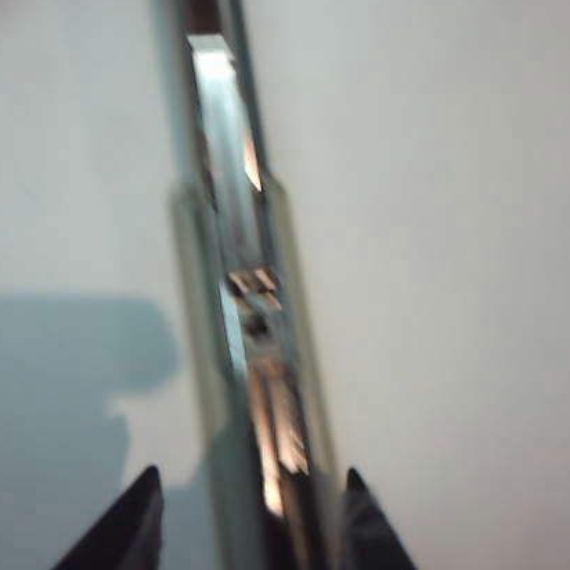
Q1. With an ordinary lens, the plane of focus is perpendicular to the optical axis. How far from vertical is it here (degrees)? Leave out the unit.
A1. 78

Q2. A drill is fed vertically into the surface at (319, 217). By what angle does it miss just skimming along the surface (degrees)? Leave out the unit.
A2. 90

